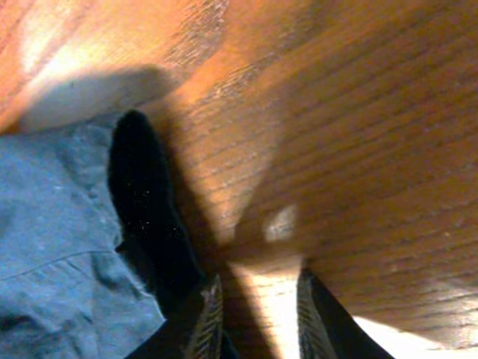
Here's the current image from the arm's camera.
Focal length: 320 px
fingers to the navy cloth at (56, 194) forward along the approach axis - 0.031 meters.
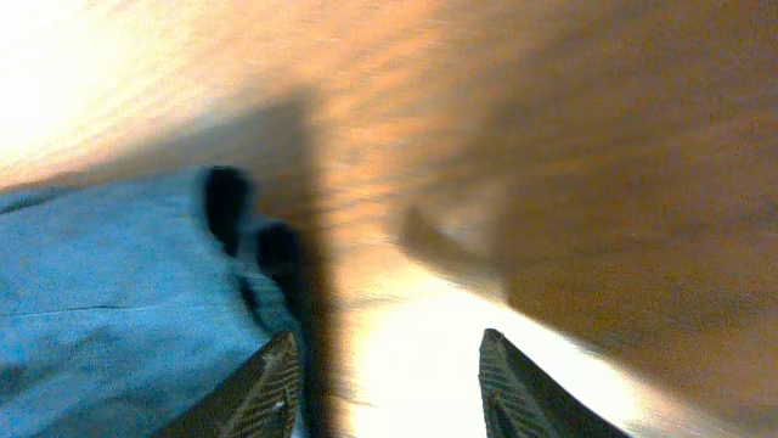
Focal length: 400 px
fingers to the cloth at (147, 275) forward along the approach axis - 0.078 meters.
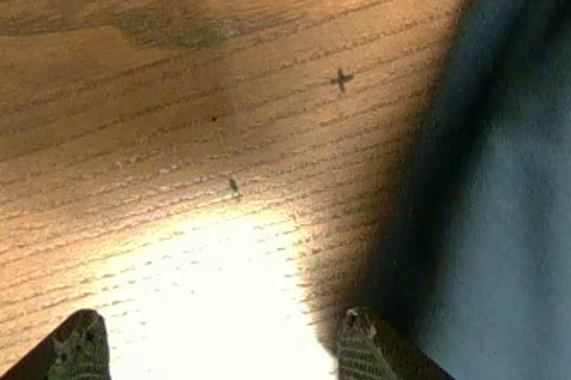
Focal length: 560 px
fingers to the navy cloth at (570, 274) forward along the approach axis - 0.043 meters.
